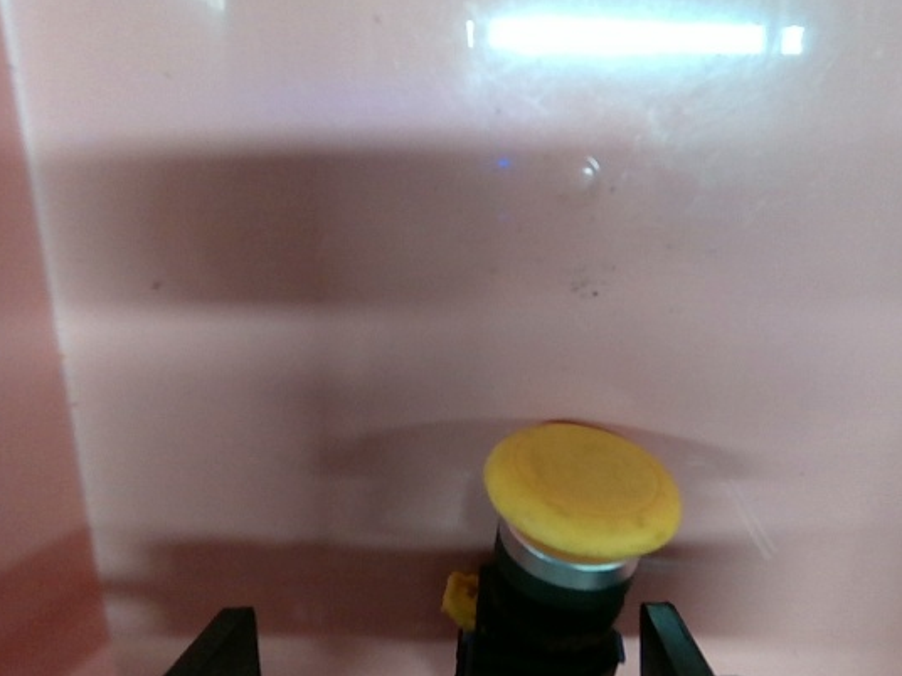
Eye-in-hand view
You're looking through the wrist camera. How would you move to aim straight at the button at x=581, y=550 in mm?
right: 27 and up: 33
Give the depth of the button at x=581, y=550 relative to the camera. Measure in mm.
124
